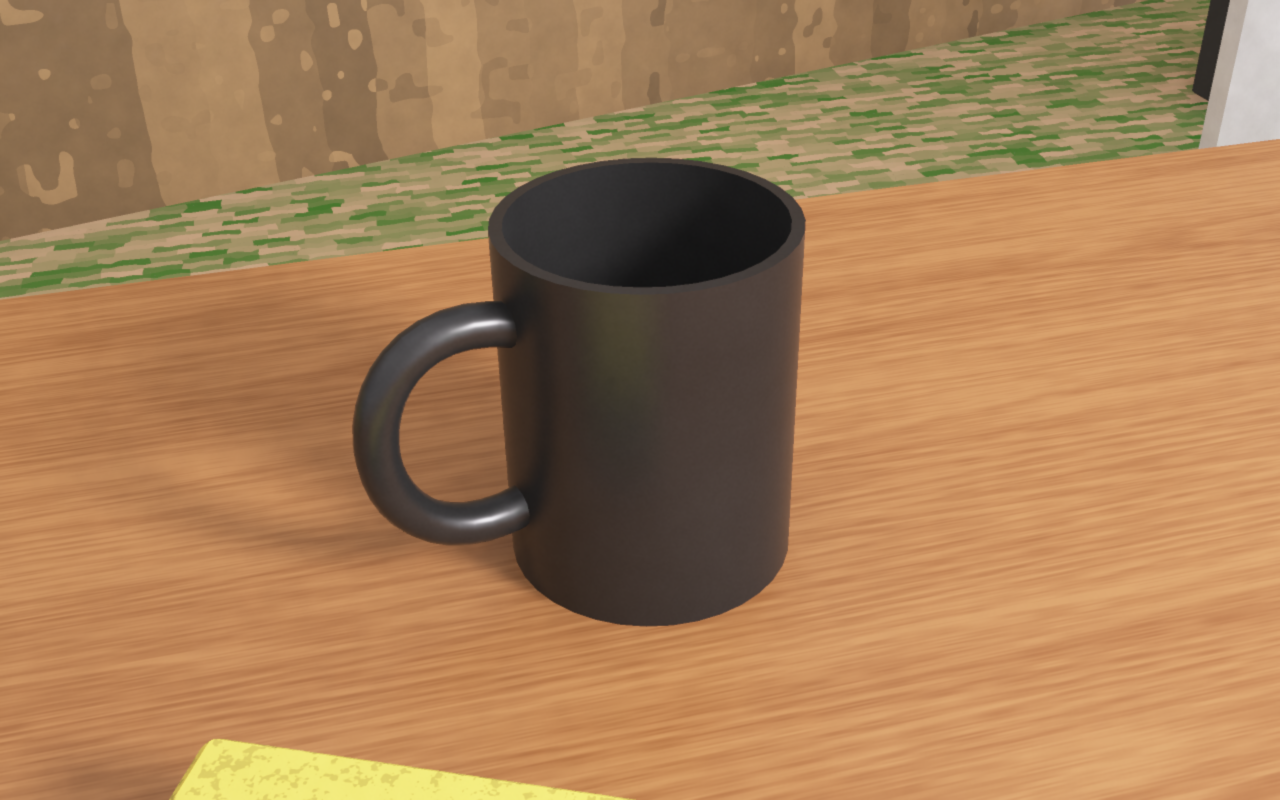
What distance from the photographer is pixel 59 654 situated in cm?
31.8

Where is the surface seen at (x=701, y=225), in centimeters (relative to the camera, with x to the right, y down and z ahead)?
(1.5, -4.2, 33.8)

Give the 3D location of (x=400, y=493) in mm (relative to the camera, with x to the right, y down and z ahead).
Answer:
(-52, 20, 303)

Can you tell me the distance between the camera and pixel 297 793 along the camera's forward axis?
0.246 meters

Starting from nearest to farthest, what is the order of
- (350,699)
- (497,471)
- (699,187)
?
(350,699) → (699,187) → (497,471)

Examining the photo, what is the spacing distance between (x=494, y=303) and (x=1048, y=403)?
182mm

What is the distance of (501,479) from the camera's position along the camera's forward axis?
37.3 centimetres

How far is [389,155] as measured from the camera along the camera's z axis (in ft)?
8.518

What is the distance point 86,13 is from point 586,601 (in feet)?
7.203

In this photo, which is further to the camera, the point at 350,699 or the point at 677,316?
the point at 350,699

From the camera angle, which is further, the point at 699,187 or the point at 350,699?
the point at 699,187

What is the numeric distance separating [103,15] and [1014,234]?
6.843 feet

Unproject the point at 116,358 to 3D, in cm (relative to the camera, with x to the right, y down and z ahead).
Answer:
(-16.1, -1.3, 43.0)

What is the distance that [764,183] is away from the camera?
321mm

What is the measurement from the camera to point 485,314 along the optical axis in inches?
11.57

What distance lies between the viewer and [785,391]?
310 millimetres

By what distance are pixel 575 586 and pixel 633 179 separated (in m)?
0.097

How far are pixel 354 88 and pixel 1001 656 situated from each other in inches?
92.50

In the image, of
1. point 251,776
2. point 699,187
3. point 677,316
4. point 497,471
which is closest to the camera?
point 251,776

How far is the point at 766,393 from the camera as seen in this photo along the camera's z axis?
30.2 centimetres

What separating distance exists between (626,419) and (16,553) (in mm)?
167

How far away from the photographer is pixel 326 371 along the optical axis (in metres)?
0.421
